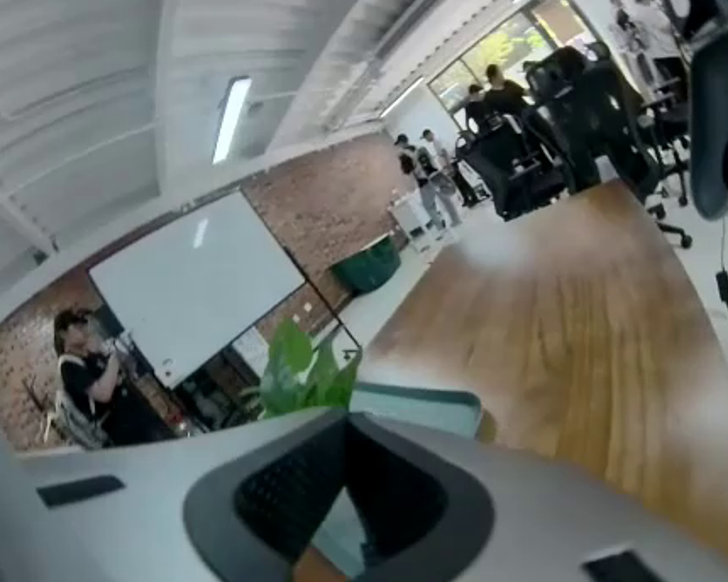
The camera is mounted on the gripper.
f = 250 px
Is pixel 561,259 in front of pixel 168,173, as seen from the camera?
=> yep
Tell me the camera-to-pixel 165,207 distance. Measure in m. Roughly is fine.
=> around 2.6 m
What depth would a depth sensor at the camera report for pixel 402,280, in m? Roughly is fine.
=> around 3.4 m
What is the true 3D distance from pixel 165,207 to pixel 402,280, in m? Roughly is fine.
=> around 3.2 m
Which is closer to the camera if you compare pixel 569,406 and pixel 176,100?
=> pixel 569,406
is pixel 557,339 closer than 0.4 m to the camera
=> yep
